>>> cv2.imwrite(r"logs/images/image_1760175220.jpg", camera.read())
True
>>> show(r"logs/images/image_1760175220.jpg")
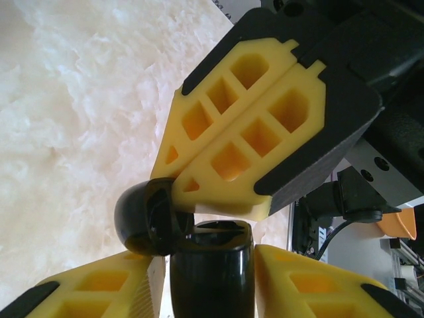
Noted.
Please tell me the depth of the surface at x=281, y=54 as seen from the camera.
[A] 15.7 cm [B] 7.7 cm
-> [B]
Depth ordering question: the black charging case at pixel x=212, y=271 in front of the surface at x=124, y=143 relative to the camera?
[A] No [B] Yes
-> [B]
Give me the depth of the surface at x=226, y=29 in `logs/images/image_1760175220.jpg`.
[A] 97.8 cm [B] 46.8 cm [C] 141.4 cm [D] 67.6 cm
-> [B]
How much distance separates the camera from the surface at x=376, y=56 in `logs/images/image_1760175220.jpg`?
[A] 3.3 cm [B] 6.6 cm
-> [B]
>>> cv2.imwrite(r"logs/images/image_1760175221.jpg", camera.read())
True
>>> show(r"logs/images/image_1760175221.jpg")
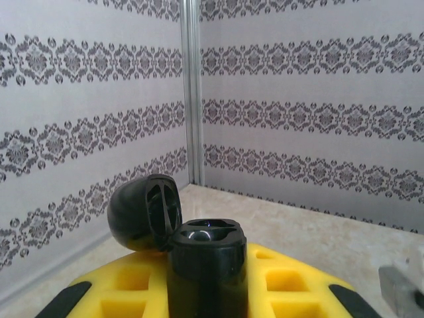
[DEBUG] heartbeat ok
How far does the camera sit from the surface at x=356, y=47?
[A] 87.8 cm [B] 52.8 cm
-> [B]
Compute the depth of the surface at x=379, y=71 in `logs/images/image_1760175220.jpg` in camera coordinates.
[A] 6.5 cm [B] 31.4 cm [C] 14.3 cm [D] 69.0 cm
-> [A]
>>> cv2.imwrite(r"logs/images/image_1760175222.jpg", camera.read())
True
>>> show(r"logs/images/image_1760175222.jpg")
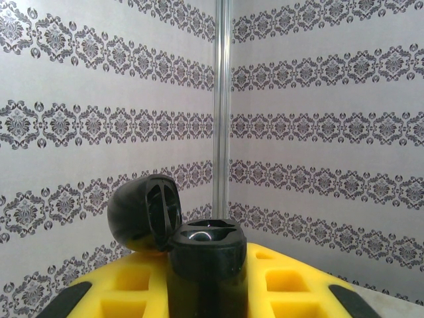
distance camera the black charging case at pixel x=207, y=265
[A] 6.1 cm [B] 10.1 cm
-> [A]
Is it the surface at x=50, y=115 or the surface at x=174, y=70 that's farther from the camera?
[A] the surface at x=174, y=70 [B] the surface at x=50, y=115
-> [A]
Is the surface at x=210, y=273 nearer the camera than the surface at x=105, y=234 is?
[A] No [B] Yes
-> [B]
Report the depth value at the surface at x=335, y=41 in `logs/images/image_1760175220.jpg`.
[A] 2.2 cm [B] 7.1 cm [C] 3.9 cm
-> [B]
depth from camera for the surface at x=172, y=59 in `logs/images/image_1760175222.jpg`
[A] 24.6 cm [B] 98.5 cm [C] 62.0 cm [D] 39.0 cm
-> [C]
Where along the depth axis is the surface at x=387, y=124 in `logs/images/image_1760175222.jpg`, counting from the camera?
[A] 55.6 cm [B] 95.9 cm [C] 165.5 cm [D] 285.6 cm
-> [A]
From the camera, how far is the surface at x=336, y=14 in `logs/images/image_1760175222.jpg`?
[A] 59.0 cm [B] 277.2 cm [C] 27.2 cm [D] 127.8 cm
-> [A]
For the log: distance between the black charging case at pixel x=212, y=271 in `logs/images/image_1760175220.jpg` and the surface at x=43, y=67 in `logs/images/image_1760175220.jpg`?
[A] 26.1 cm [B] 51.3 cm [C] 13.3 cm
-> [A]
